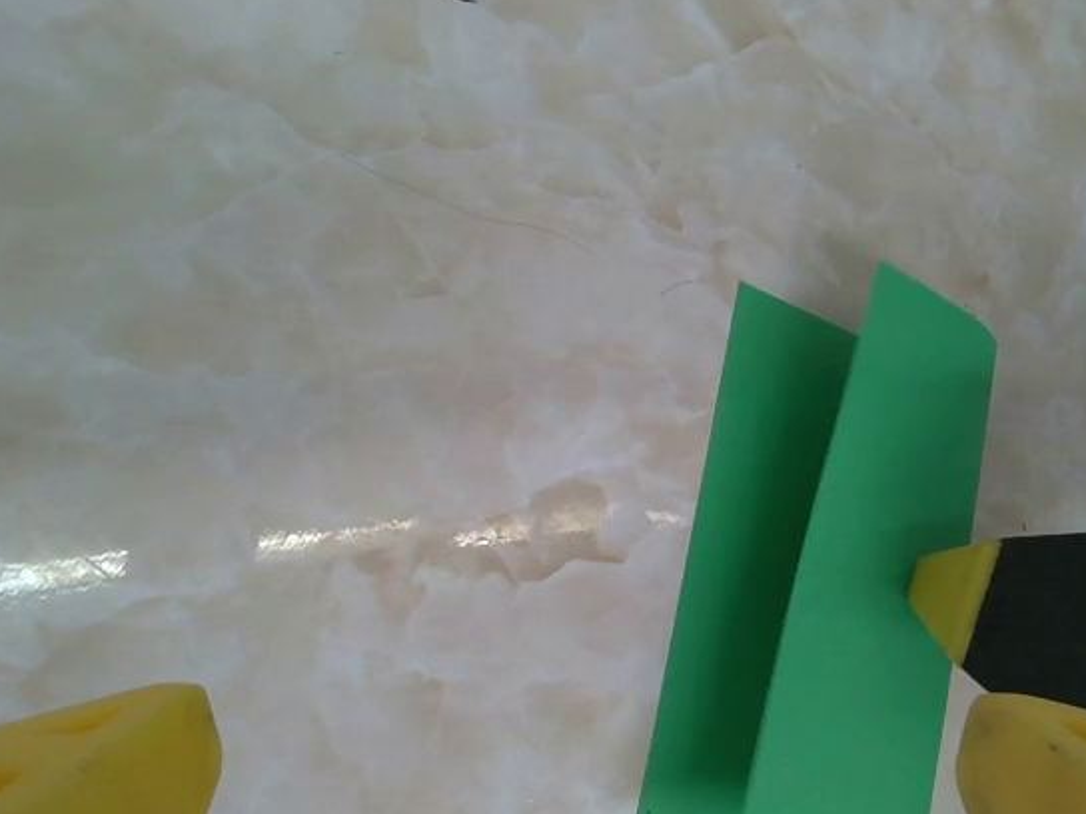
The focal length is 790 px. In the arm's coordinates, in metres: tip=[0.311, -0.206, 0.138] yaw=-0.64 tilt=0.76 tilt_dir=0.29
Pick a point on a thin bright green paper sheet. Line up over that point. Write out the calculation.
Thin bright green paper sheet: pixel (833, 793)
Going straight down, the gripper lands at: (351, 628)
Offset right in the image ≈ 0.123 m
Offset up in the image ≈ -0.045 m
Image right, in the arm's axes = (cos(yaw), sin(yaw)) = (cos(-0.64), sin(-0.64)) = (0.802, -0.597)
Image up, in the arm's axes = (-sin(yaw), cos(yaw)) = (0.597, 0.802)
Move = offset right × image right + offset up × image up = 0.123 × (0.802, -0.597) + (-0.045) × (0.597, 0.802) = (0.072, -0.110) m
New position = tip + move = (0.311, -0.206) + (0.072, -0.110) = (0.383, -0.316) m
Distance to move = √(0.072² + (-0.110)²) = 0.131 m
Already lined up (within 0.02 m)? 0.131 ≥ 0.02, so no
